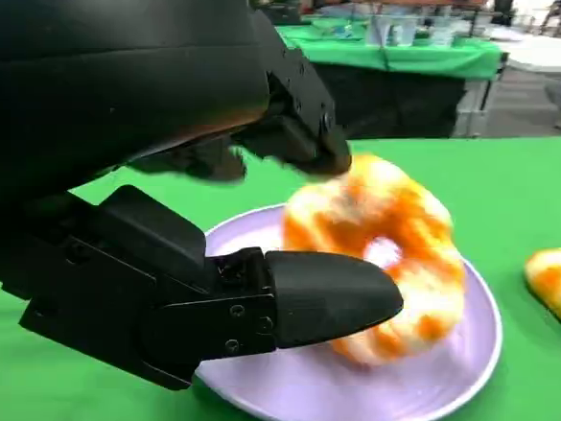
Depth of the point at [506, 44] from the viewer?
1203 mm or so.
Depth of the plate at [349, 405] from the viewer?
186 mm or so.
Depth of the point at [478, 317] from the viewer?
221 mm or so.
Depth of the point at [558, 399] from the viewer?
192 mm or so.
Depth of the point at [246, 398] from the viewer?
185 mm or so.
